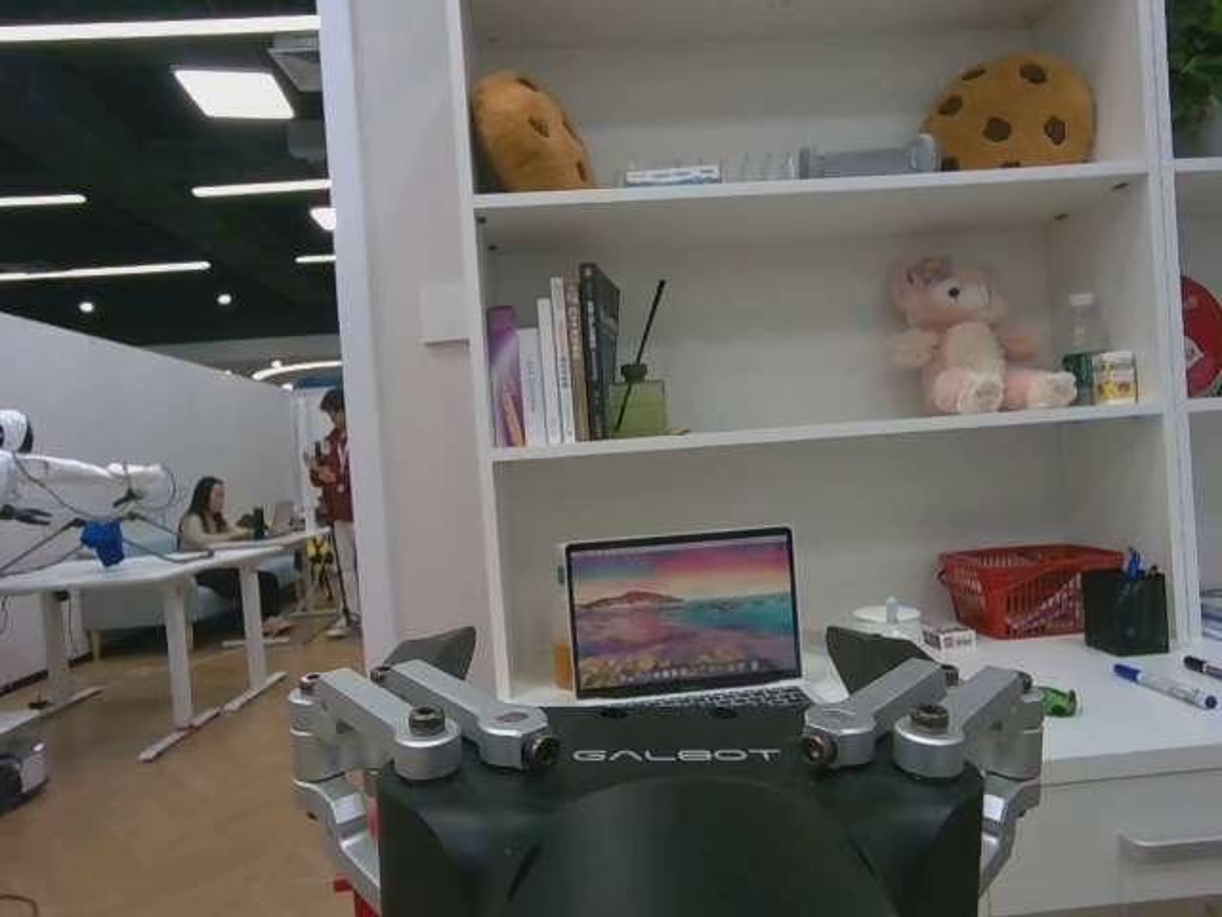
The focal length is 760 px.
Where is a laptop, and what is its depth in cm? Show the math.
Position in the image: (686, 616)
Edge pixels: (569, 622), (796, 605)
Apparent size = √((796 − 569)² + (622 − 605)²) = 228 px
True size ≈ 29.7 cm
Depth = focal length × true size / apparent size = 760 × 29.7 / 228 = 99.0 cm
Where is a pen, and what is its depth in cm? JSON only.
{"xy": [1165, 684], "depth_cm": 86.8}
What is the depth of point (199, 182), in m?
5.73
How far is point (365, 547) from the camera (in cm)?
125.0
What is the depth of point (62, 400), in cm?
438.0
